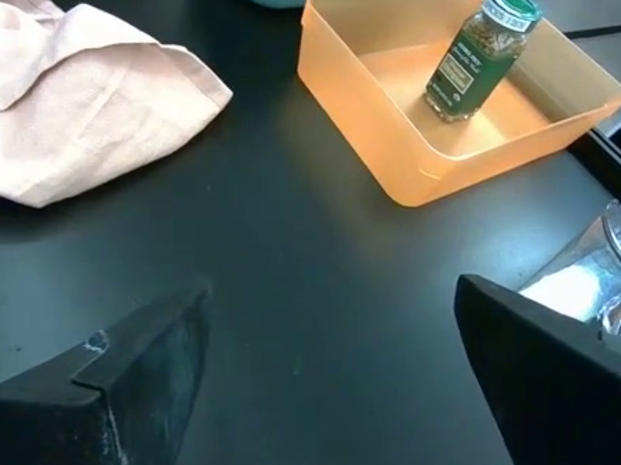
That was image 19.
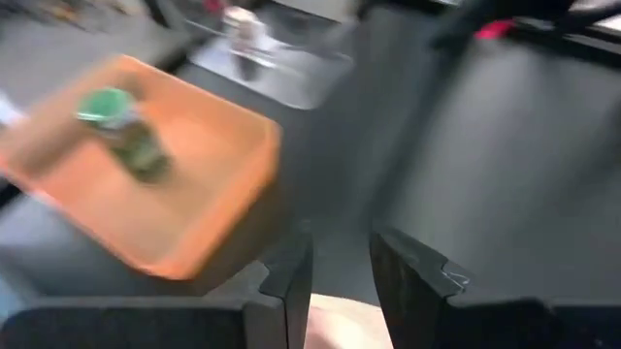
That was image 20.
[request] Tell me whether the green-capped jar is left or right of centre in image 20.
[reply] left
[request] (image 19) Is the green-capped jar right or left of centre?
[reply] right
